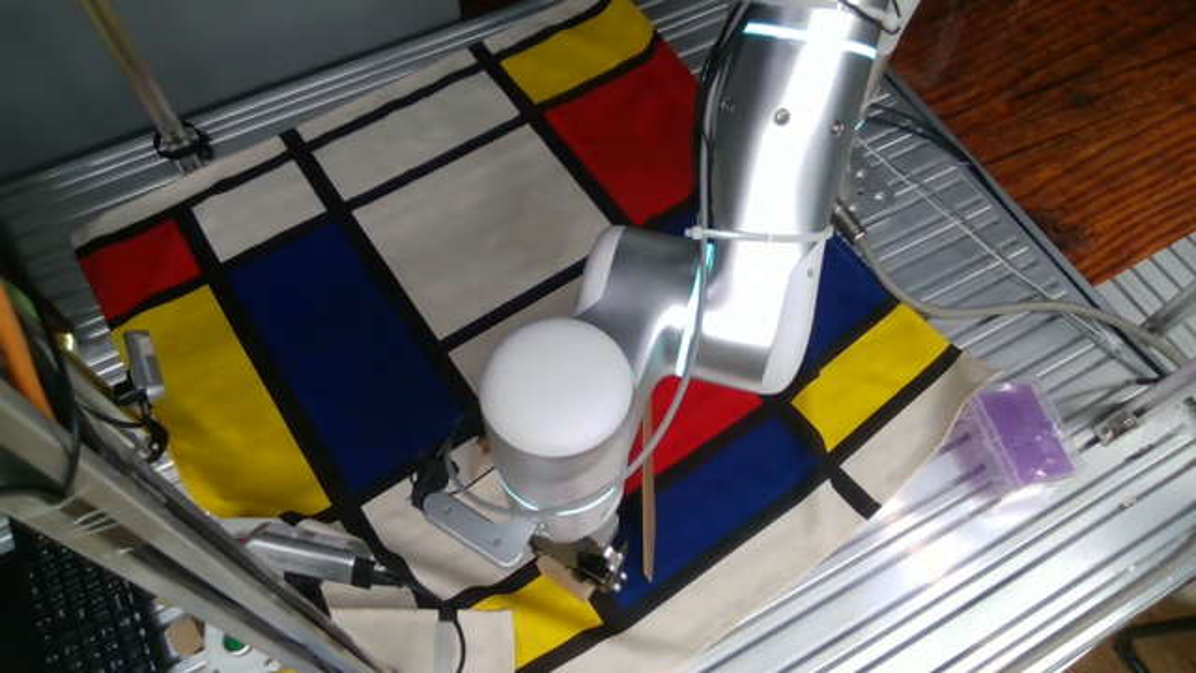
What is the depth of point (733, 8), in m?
0.564
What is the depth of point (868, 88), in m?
1.018
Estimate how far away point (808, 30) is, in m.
0.527
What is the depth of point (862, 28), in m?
0.534
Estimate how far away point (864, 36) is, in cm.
53.7
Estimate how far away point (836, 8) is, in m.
0.524
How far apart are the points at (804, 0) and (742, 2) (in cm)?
4.3
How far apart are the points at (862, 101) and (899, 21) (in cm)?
13.7
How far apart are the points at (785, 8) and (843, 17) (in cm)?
3.6
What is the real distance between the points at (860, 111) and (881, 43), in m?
0.118
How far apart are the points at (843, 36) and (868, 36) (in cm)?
2.1
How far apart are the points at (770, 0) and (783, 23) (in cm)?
1.7
